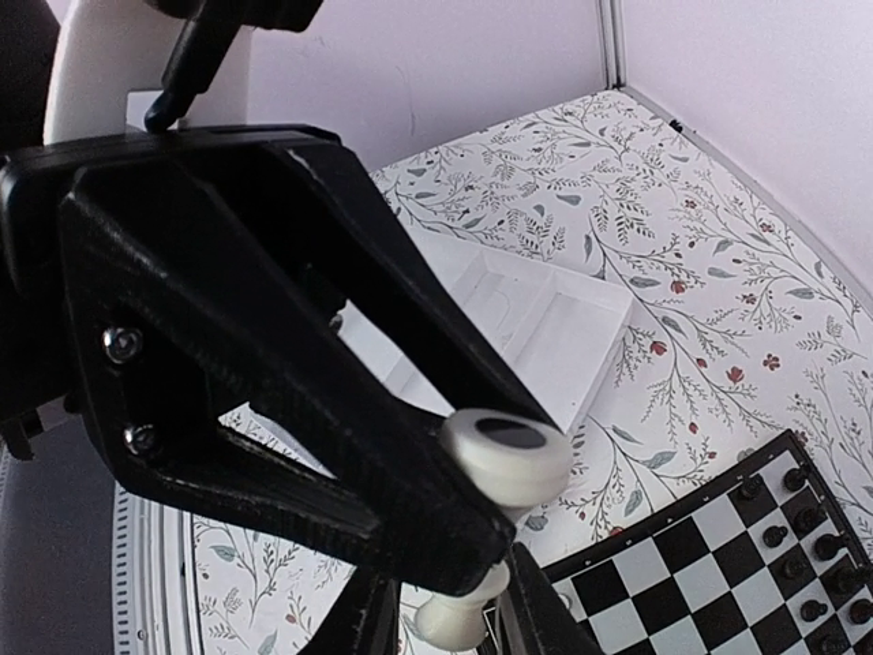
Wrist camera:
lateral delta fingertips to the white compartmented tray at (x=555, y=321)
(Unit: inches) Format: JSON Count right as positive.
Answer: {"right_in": 4.3}
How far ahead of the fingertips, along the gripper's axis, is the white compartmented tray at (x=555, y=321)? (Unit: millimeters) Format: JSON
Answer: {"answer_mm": 318}
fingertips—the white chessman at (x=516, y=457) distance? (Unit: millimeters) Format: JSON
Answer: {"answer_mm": 52}
